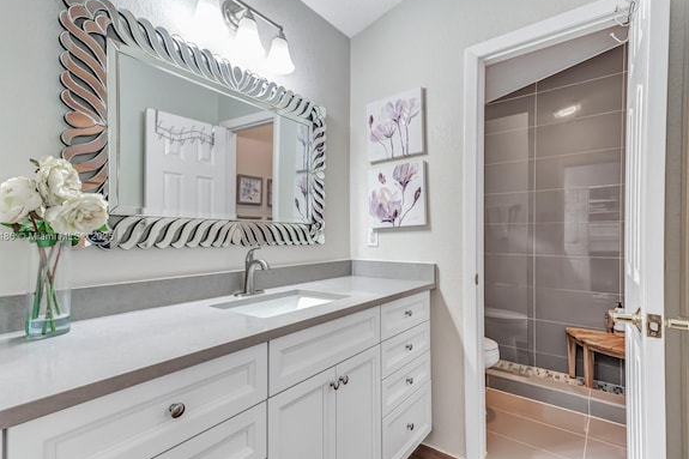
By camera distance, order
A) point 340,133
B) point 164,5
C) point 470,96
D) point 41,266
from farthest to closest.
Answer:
point 340,133, point 470,96, point 164,5, point 41,266

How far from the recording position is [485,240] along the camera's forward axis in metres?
3.07

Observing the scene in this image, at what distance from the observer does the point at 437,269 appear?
191 centimetres

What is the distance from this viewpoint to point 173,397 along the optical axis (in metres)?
0.79

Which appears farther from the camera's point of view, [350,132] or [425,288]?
[350,132]

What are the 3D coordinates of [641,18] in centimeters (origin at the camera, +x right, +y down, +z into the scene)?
(87, -61, 106)

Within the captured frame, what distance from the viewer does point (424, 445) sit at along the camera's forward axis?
1927 mm

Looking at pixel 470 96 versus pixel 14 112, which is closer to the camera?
pixel 14 112

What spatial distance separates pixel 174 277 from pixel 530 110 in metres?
2.81

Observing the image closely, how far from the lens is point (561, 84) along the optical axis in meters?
2.70

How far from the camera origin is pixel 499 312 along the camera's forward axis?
2975 mm

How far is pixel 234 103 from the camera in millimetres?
1613

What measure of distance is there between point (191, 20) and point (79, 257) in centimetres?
101

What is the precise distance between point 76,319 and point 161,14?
1124 millimetres

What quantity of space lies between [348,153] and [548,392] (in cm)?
206

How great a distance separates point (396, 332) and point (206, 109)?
4.15ft

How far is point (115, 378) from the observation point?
2.23ft

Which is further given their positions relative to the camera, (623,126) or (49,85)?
(623,126)

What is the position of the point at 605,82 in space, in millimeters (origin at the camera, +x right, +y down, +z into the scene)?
(1836, -1034, 2532)

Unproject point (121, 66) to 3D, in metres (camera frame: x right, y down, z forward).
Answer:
(-0.77, -0.56, 1.24)

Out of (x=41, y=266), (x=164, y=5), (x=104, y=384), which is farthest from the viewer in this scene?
(x=164, y=5)

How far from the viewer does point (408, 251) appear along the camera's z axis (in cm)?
202

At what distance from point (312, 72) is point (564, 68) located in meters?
1.80
